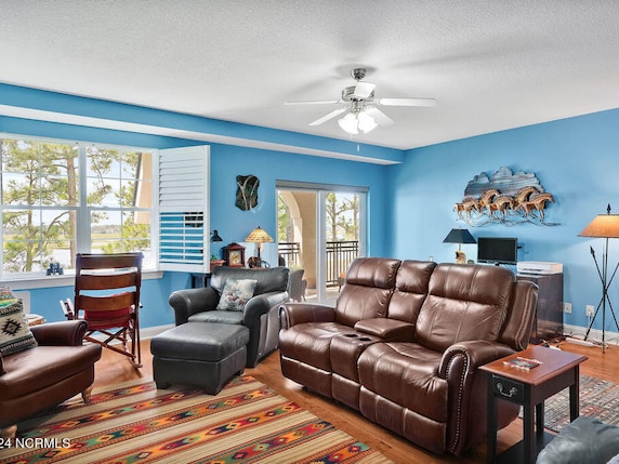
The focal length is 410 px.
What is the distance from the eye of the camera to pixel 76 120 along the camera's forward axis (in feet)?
13.4

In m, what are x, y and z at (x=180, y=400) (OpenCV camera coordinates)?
(-0.98, 1.28, 3.08)

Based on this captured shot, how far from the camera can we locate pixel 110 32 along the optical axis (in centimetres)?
261

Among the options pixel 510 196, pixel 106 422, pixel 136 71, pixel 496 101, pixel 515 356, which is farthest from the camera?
pixel 510 196

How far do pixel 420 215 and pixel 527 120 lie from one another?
2.13m

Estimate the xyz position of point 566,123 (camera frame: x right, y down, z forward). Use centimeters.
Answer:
(302, -127, 473)

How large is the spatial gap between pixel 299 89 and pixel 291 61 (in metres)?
0.65

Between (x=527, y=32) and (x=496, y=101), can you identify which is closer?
(x=527, y=32)

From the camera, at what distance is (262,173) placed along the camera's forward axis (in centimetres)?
563

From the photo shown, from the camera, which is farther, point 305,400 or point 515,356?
point 305,400

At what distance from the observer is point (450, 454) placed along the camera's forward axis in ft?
7.65

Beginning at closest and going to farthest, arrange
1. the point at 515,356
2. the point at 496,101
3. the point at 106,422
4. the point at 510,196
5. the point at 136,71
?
the point at 515,356
the point at 106,422
the point at 136,71
the point at 496,101
the point at 510,196

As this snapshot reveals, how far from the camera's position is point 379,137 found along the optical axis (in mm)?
5726

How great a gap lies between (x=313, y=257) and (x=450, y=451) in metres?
4.28

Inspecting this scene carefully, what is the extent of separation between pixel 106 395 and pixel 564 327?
4.86 m

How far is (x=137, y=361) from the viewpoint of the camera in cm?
394

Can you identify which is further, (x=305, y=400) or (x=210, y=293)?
(x=210, y=293)

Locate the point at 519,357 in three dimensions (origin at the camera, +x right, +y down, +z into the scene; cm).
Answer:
(118, 71, 226)

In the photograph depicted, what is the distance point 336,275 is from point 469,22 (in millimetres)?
4632

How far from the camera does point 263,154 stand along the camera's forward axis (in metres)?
5.64

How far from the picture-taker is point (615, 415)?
2.75 m

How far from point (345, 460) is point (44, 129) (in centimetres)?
414

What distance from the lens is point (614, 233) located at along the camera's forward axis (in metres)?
3.87
